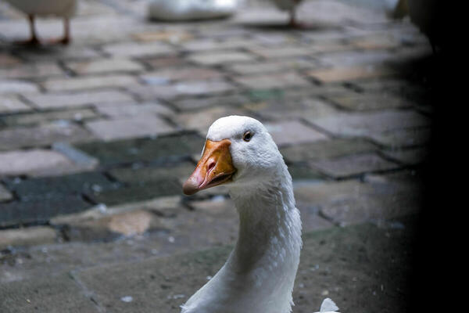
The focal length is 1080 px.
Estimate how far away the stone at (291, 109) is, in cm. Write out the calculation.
Edge pixels: (250, 110), (331, 105)
Physical size ≈ 19.6 cm
Size in the image = sqrt((331 - 250)^2 + (110 - 105)^2) = 81 px
Depth = focal length * physical size / size in the image = 1080 * 19.6 / 81 = 261.3 cm
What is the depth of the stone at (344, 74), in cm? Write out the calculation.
Edge pixels: (309, 77), (387, 69)
Physical size ≈ 21.6 cm
Size in the image = sqrt((387 - 309)^2 + (77 - 69)^2) = 78 px
Depth = focal length * physical size / size in the image = 1080 * 21.6 / 78 = 299.1 cm
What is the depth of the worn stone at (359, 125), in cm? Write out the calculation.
Edge pixels: (317, 126), (423, 120)
Physical size ≈ 24.5 cm
Size in the image = sqrt((423 - 317)^2 + (126 - 120)^2) = 106 px
Depth = focal length * physical size / size in the image = 1080 * 24.5 / 106 = 249.6 cm
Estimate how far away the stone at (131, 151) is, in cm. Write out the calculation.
Edge pixels: (80, 150), (203, 138)
Physical size ≈ 26.2 cm
Size in the image = sqrt((203 - 80)^2 + (150 - 138)^2) = 124 px
Depth = focal length * physical size / size in the image = 1080 * 26.2 / 124 = 228.2 cm
